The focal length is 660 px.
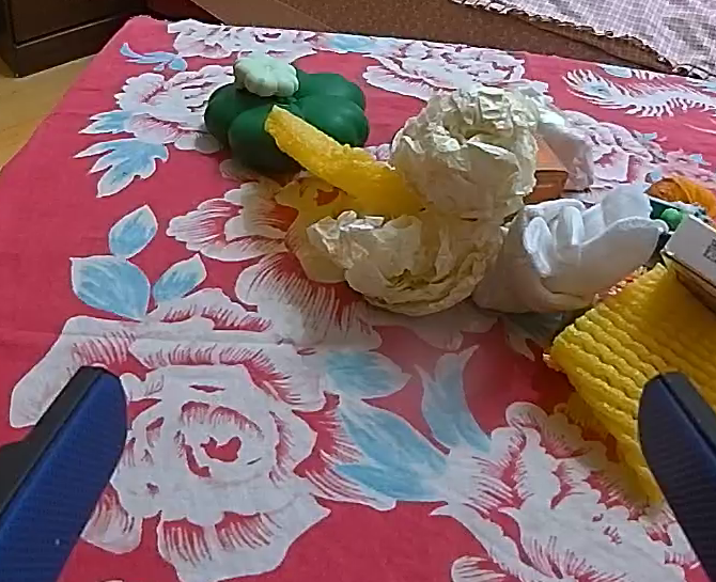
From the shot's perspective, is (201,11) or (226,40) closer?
(226,40)

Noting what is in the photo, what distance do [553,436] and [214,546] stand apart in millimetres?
130

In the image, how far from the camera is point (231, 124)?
1.135 ft

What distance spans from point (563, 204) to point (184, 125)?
0.24m

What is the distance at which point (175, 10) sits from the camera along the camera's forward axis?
1510 millimetres

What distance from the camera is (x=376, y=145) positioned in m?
0.38

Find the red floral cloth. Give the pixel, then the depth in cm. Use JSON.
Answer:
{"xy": [203, 446], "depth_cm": 22.9}

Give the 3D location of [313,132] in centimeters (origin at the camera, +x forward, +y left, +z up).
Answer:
(29.7, 2.1, 7.3)

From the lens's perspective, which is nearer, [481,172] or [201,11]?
[481,172]

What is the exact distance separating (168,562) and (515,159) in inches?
7.40

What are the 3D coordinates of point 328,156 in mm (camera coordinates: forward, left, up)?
(285, 13, 59)

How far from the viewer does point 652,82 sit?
0.48m

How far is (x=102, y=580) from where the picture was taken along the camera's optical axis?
187 millimetres

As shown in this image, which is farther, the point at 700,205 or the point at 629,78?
the point at 629,78

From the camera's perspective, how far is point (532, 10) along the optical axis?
867 mm

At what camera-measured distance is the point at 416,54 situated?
47.3 cm

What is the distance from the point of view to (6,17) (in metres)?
1.38

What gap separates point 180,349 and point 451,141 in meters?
0.14
